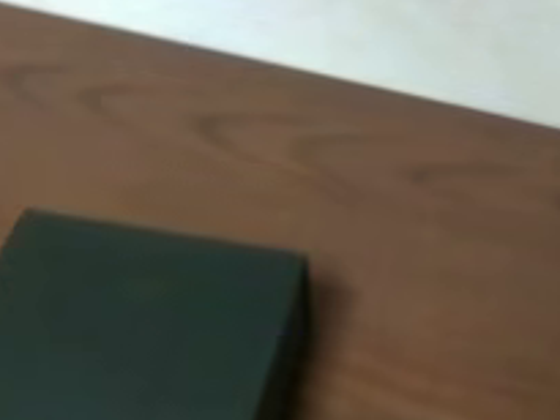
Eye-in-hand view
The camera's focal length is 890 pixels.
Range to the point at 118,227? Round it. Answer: 65 centimeters, roughly.
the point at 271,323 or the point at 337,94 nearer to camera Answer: It's the point at 271,323.
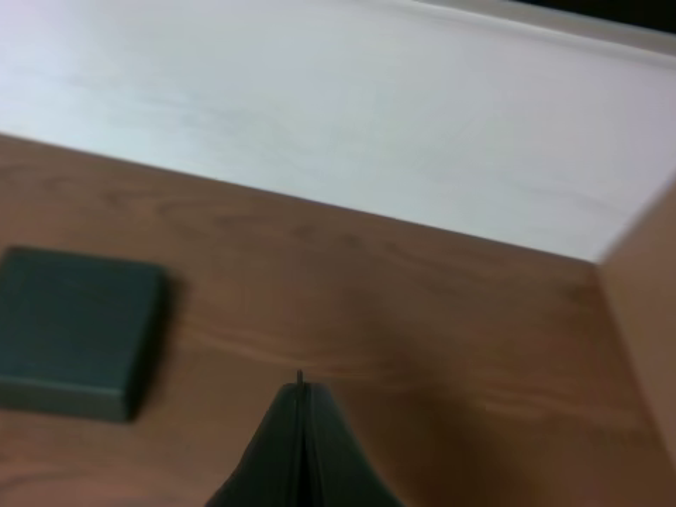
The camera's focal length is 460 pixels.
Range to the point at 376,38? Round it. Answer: 64 centimeters, roughly.
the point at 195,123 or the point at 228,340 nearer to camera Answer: It's the point at 228,340.
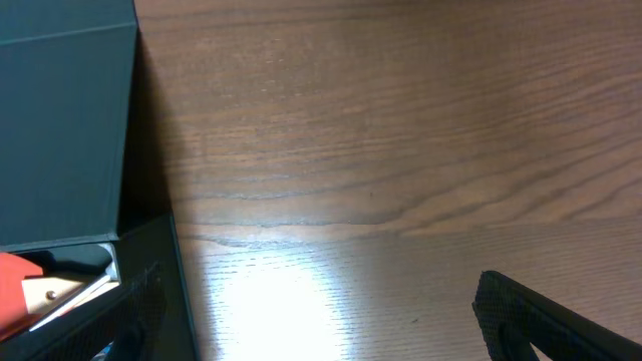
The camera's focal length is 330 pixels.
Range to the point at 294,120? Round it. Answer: 29 centimeters, roughly.
